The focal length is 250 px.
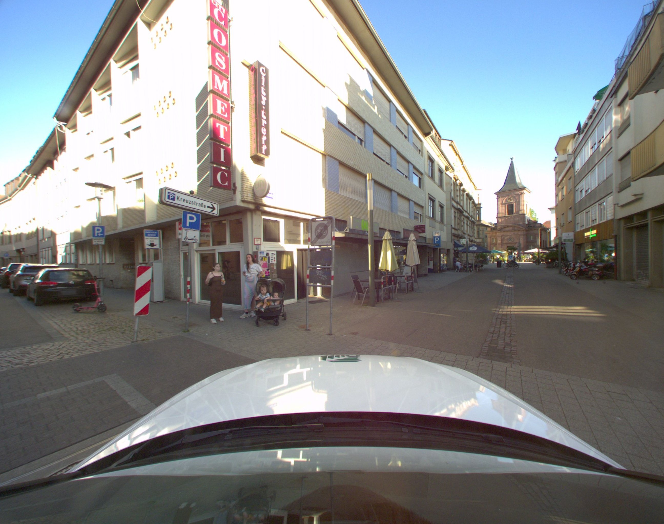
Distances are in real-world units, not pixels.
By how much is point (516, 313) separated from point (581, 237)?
24.2m

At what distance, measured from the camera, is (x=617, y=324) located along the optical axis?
18.6ft

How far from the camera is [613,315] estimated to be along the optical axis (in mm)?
6491

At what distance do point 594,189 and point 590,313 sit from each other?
1896 cm

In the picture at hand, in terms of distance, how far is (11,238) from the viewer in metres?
41.2

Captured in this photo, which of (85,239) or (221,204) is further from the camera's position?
(85,239)

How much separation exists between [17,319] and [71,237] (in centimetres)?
1842

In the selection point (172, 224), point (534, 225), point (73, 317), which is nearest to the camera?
point (73, 317)

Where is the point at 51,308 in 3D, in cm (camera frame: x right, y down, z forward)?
(-1052, 174, 916)

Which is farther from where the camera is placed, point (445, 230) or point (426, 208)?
point (445, 230)

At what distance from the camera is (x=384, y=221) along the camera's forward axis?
14.5 m

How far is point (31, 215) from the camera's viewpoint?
31.5 m

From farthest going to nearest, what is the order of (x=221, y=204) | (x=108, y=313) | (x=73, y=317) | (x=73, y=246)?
(x=73, y=246), (x=108, y=313), (x=73, y=317), (x=221, y=204)

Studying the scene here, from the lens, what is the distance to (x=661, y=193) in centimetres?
1050

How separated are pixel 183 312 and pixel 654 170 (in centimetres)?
1627

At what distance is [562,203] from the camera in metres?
32.4

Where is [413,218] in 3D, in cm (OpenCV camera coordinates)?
(589, -315, 1900)

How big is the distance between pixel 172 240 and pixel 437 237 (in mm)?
20996

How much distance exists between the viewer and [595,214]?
19.1m

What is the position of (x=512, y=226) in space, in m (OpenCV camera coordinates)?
(53.18, -10.04, 74.98)

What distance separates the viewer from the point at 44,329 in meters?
6.10

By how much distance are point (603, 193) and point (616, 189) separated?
3.74 m

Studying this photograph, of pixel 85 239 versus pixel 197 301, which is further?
pixel 85 239
